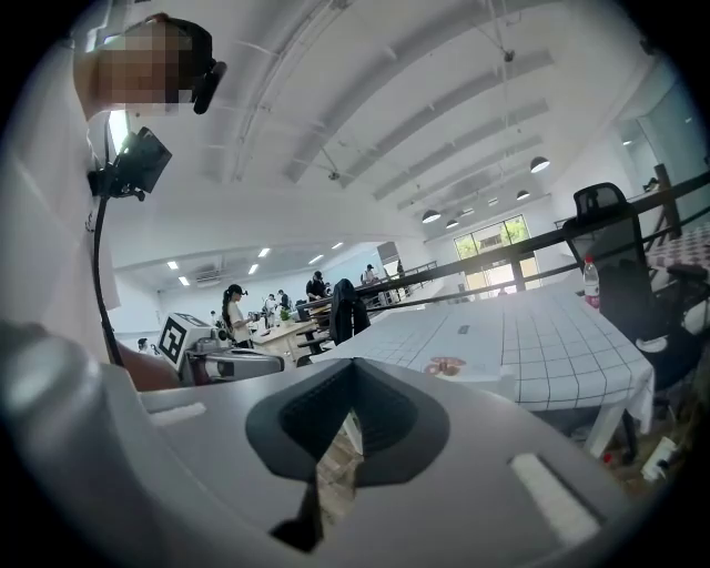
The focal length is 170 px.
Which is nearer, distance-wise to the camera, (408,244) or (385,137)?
(385,137)

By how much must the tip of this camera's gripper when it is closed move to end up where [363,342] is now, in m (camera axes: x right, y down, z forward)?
(0.053, 0.313, 0.823)

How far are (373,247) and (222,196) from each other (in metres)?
4.342

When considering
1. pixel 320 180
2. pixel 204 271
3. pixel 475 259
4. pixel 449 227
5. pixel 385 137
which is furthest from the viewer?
pixel 449 227

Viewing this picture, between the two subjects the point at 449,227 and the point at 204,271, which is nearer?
the point at 204,271

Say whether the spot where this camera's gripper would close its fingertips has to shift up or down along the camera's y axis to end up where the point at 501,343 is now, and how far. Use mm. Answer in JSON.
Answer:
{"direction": "down", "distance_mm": 159}

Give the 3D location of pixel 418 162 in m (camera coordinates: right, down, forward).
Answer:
(1.677, -3.078, 3.766)

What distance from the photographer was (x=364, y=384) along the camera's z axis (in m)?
0.094

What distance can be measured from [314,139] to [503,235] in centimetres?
628.8

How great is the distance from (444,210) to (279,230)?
19.114 feet

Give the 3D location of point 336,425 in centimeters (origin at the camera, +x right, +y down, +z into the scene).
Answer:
(-1.1, 8.6, 7.9)

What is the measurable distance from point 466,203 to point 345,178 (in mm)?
4606

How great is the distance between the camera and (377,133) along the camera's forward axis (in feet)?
8.903

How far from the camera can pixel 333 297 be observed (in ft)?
5.703

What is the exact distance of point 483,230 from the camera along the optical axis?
16.633ft

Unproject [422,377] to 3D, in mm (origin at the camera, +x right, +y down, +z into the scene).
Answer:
(34, 51, 75)

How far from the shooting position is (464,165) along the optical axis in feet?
12.346

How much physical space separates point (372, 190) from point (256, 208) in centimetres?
319.3

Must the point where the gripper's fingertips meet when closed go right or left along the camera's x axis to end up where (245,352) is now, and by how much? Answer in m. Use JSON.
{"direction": "left", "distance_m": 0.172}

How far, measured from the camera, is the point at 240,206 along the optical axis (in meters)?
2.508

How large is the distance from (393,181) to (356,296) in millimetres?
4154

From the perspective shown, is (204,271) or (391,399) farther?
(204,271)

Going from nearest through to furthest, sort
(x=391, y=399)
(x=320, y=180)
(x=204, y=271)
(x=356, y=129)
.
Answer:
(x=391, y=399), (x=356, y=129), (x=320, y=180), (x=204, y=271)

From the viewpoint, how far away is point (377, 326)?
114.2 cm

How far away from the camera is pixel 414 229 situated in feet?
18.734

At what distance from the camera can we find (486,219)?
492.7cm

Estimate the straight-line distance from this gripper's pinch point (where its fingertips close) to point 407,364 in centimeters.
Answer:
55.0
